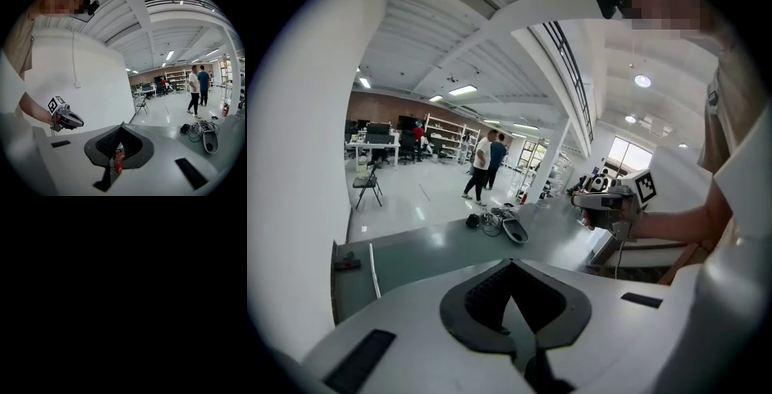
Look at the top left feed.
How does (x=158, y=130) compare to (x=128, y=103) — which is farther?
(x=128, y=103)

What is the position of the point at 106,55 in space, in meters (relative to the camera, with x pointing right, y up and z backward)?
(-0.446, 1.163, -1.412)

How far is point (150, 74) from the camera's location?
184.95 inches

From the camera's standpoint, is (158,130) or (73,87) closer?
(73,87)

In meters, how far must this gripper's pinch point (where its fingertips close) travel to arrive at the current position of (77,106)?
0.958

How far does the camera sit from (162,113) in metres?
2.179

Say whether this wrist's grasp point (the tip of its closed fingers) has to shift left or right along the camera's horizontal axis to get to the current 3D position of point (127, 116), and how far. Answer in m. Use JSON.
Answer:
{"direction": "right", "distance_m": 0.185}

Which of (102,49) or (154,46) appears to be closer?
(102,49)

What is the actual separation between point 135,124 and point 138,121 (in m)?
0.676

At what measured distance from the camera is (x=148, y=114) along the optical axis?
239.1 cm

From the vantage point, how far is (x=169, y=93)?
4.352 meters

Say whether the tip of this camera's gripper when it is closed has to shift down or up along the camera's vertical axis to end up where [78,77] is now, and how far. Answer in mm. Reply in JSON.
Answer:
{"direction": "up", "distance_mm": 371}

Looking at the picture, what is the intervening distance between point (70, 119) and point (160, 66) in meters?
6.012

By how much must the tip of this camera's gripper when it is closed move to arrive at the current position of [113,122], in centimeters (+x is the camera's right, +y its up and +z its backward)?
(-22.8, -61.1, -128.2)

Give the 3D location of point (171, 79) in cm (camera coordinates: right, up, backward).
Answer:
(472.2, 162.3, -448.1)

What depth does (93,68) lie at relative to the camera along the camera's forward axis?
3.463ft

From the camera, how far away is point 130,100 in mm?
2397

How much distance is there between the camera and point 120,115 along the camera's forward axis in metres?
1.675

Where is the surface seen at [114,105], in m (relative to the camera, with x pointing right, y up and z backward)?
(-0.229, -0.239, -1.475)

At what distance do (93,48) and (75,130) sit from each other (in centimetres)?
168.7

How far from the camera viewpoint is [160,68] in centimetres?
436.5

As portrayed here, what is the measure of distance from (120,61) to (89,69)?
1.443m

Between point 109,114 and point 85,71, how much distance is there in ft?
3.458

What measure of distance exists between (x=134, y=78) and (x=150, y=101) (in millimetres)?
2534

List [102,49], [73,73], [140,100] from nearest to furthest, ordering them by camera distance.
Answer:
[73,73]
[102,49]
[140,100]

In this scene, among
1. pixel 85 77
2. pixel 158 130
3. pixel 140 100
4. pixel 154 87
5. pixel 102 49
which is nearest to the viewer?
pixel 85 77

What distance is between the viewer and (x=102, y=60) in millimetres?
1278
